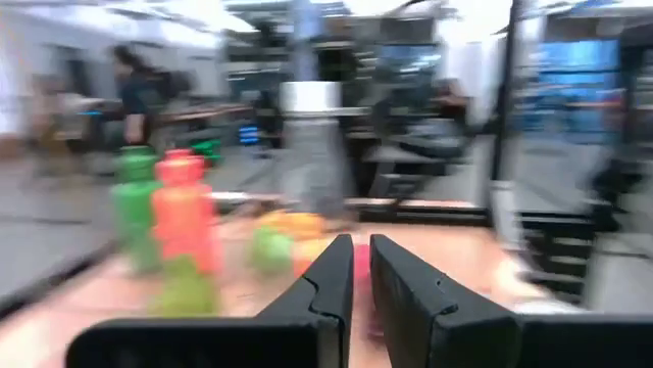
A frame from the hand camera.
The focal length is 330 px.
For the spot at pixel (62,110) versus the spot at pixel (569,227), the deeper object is the spot at pixel (62,110).
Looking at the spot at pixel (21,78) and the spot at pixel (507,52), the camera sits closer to the spot at pixel (507,52).
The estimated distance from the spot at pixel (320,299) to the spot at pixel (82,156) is 4.93 m.
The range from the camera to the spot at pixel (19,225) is 2.60 m.
